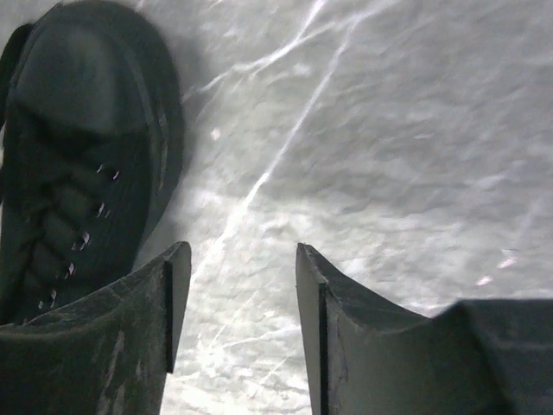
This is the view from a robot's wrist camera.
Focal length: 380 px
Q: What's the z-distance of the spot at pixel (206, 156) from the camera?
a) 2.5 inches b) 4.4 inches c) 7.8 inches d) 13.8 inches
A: c) 7.8 inches
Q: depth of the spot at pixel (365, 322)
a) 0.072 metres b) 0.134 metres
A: a) 0.072 metres
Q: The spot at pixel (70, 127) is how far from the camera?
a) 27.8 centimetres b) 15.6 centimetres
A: b) 15.6 centimetres
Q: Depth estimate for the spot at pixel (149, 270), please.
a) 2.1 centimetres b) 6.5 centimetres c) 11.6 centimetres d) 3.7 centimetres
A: c) 11.6 centimetres
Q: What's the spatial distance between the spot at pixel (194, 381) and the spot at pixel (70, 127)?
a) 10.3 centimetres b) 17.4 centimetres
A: b) 17.4 centimetres
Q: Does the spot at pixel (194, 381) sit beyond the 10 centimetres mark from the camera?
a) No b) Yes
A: b) Yes
